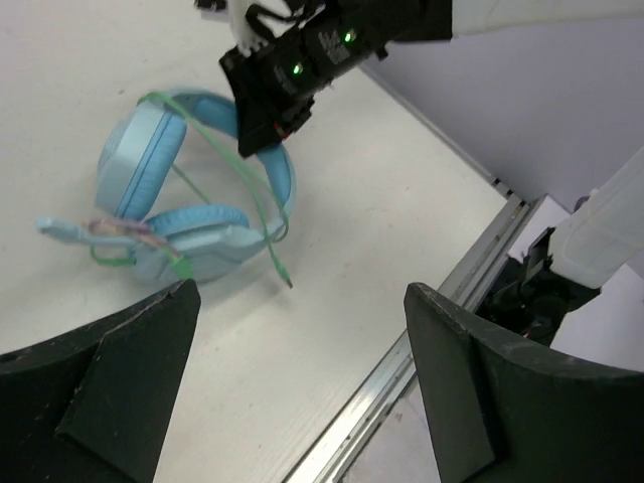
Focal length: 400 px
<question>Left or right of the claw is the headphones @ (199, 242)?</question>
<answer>left</answer>
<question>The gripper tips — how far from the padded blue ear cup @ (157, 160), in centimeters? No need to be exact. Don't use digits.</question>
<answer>twenty-two centimetres</answer>
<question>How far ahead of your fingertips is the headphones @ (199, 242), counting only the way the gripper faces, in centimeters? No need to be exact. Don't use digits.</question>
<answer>fourteen centimetres</answer>
